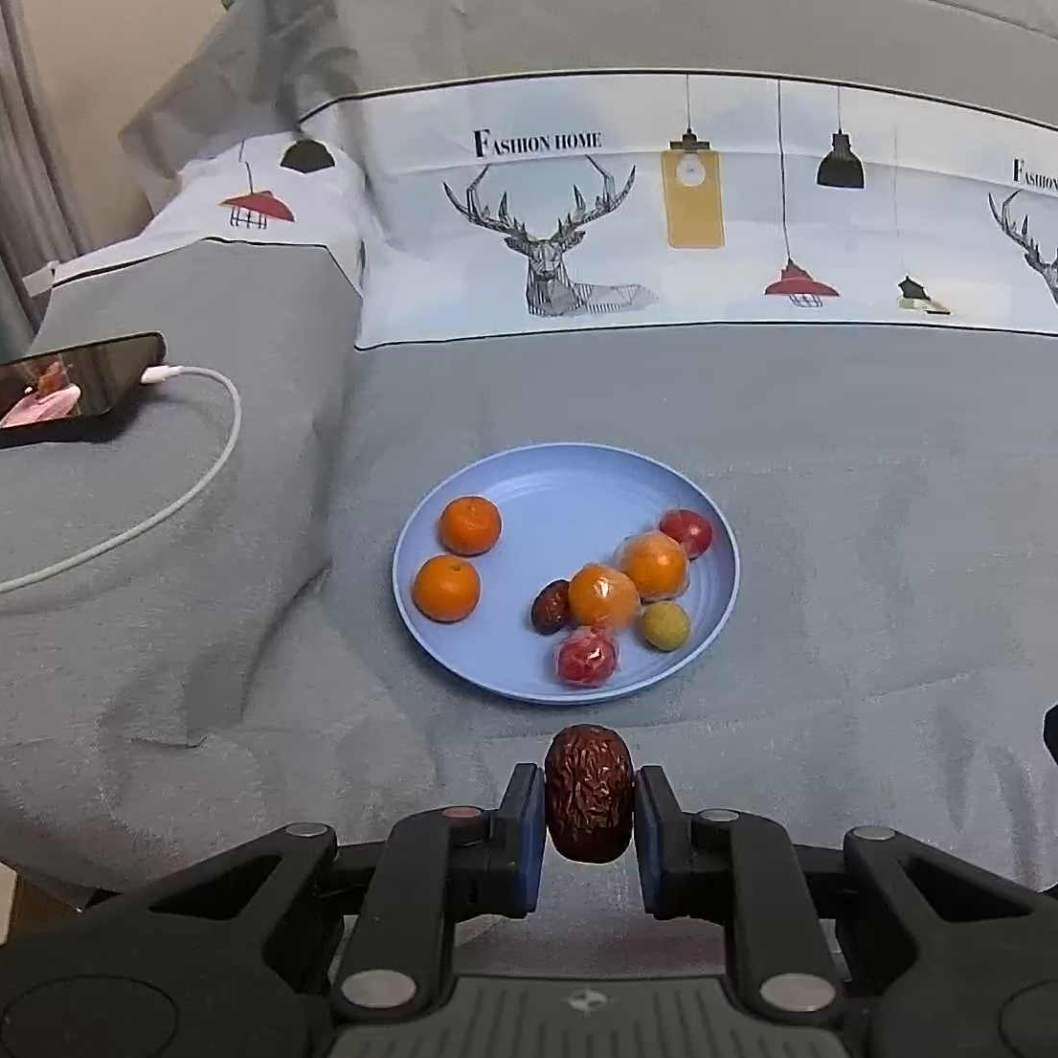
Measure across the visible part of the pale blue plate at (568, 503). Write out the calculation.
Physical size ≈ 19.6 cm
Edge pixels: (393, 574), (738, 574)
Size in pixels = 738 − 393 = 345 px
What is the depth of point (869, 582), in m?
0.42
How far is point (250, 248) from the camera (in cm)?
42.9
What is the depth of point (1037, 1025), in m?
0.05
